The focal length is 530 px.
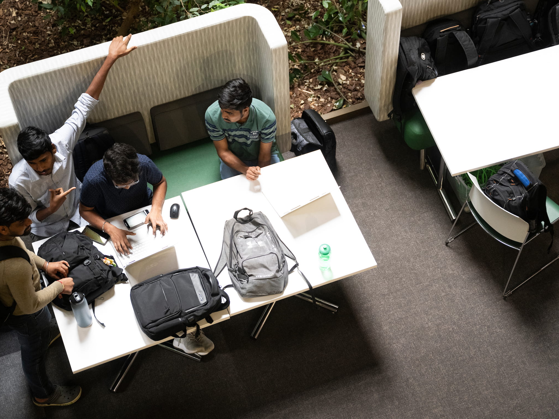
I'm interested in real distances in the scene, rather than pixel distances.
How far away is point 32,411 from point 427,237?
2.84 meters

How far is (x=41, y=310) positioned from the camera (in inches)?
116

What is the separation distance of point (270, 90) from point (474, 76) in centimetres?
139

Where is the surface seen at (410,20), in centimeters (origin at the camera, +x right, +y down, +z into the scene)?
(96, -138, 389)

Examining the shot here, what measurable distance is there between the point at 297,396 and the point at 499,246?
176 centimetres

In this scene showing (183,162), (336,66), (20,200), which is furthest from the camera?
(336,66)

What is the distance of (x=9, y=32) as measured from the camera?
4.70 metres

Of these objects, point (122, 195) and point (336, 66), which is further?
point (336, 66)

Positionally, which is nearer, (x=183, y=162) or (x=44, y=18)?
(x=183, y=162)

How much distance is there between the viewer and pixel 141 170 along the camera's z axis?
308 cm

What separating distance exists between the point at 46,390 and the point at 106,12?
3.29 meters

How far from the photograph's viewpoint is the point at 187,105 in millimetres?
3575

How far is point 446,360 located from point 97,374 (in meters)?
2.22

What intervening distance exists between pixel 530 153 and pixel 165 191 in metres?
2.22

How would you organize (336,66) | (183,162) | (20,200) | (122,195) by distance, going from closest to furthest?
1. (20,200)
2. (122,195)
3. (183,162)
4. (336,66)

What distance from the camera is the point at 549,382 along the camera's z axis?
3.27 meters

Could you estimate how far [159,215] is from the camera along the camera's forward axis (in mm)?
3099

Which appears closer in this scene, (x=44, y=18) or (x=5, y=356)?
(x=5, y=356)

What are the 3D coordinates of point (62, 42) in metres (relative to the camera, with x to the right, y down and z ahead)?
(-1.91, -1.47, 4.68)

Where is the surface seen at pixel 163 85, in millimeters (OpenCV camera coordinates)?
(-766, -818, 3511)

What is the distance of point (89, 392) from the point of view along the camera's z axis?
132 inches

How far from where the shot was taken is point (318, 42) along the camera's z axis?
15.8 feet

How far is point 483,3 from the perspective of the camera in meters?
3.89
